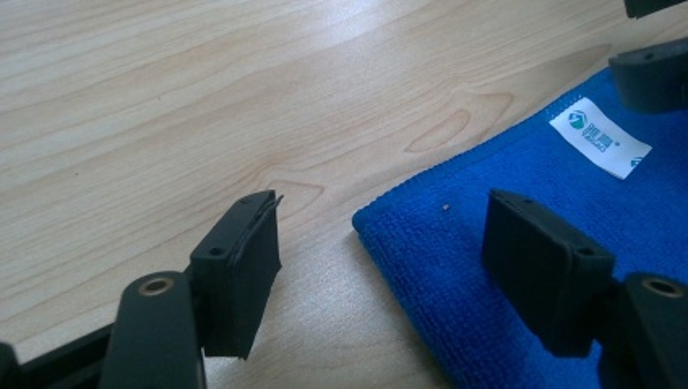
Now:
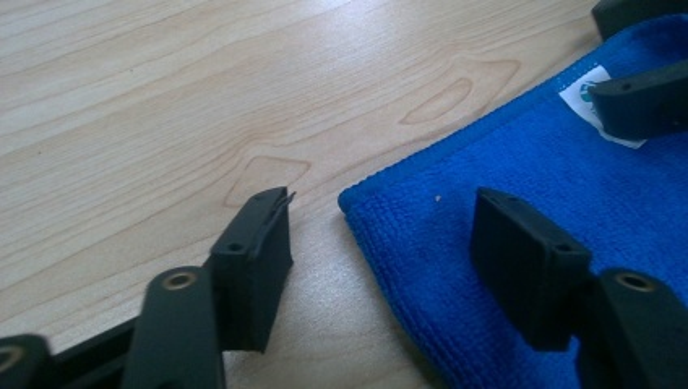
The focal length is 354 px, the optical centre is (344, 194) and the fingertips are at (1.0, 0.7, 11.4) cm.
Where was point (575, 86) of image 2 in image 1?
[564, 115]
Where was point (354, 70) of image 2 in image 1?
[363, 101]
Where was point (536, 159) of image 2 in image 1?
[529, 185]
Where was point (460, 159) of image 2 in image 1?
[463, 177]
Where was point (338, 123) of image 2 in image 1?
[348, 151]
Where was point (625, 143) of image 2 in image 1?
[611, 172]
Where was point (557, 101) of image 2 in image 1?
[548, 129]
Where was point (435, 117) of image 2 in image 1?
[437, 146]
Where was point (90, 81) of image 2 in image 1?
[121, 108]
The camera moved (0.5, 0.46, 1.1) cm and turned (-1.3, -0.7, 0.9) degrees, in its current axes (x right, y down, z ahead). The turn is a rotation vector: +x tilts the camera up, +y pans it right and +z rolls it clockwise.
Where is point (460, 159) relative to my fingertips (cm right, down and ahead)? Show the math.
Match in image 1: (463, 177)
Lens distortion: small
Without the rotation = (463, 177) rotated by (1.3, 0.7, -0.9) degrees = (468, 167)
Disparity in x = 468 - 460 = 8 px, too small to triangulate
Estimated depth ≈ 10.5 cm
Right of the camera = (x - centre x) × depth / focal length = (460 - 344) × 10.5 / 354 = 3.4 cm
Down from the camera = (y - centre y) × depth / focal length = (159 - 194) × 10.5 / 354 = -1.0 cm
Offset = (right, down, depth) - fingertips = (3.4, -1.0, 10.5) - (1.0, 0.7, 11.4) = (2.4, -1.7, -0.9) cm
Between the fingers? no
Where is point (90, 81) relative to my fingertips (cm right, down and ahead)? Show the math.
Match in image 1: (121, 108)
Lens distortion: small
Without the rotation = (121, 108) rotated by (1.3, 0.7, -0.9) degrees = (124, 104)
Disparity in x = 124 - 90 = 34 px
Pixels from centre = 124 - 344 = -220 px
Depth = (focal length × move right - pixels from centre × move ahead) / disparity = (354 × 0.5 - (-220) × 1.1) / 34 = (177 - (-242)) / 34 = 419 / 34 = 12.3 cm
Right of the camera ≈ -9.0 cm
Down from the camera ≈ -4.0 cm
Offset = (right, down, depth) - fingertips = (-9.0, -4.0, 12.3) - (1.0, 0.7, 11.4) = (-10.0, -4.7, 0.9) cm
Between the fingers? no
